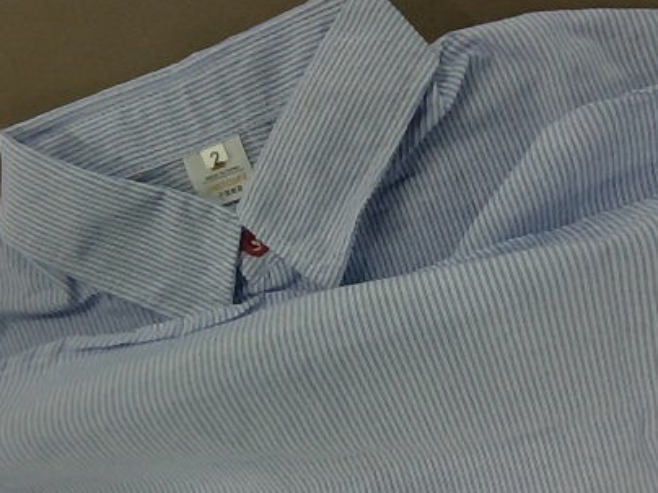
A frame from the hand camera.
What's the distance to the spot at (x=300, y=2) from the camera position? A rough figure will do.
12 in
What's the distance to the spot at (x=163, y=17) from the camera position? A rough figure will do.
12 in
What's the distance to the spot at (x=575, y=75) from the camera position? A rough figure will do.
11 in
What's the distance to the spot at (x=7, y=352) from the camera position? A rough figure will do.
12 in
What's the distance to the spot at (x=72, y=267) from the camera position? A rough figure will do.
12 in
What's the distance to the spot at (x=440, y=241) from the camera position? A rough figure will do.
11 in
